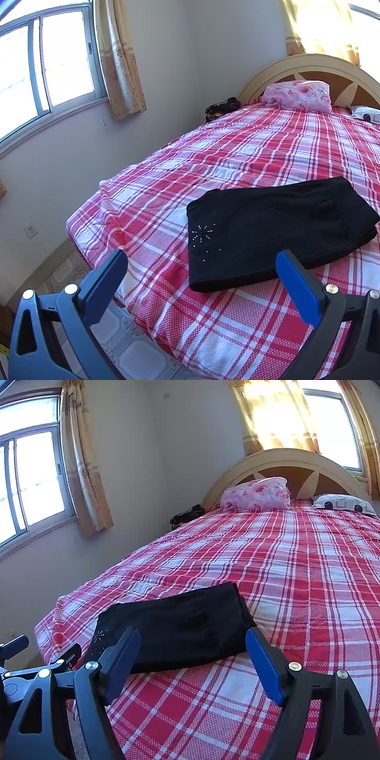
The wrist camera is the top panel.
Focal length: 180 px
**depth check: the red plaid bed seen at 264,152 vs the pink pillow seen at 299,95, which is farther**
The pink pillow lies farther out.

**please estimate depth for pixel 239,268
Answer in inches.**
I'd estimate 7.4 in.

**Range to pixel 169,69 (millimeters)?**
Pixel 169,69 sits about 1529 mm away.

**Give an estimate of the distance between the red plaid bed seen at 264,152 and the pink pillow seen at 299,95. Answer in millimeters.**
961 mm or so.

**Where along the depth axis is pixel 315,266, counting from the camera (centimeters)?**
About 17.3 cm from the camera.

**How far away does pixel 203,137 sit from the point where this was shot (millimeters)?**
Approximately 680 mm.

